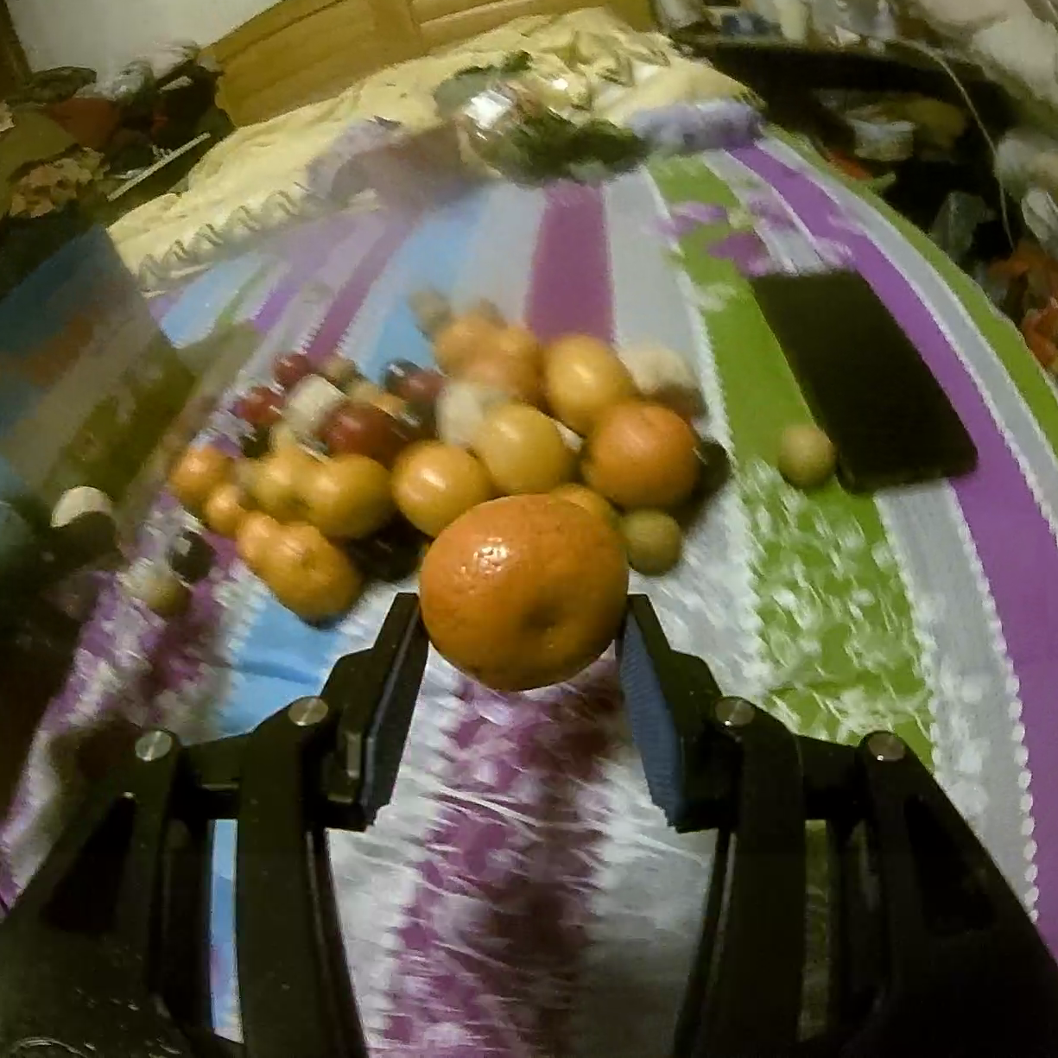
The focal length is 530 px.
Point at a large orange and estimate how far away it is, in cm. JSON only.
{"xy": [523, 584], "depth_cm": 10.3}
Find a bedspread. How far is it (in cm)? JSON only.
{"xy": [519, 903], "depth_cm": 12.8}
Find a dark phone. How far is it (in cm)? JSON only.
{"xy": [869, 389], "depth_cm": 21.1}
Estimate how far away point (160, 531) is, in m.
0.284
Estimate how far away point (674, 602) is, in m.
0.190
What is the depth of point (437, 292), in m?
0.386
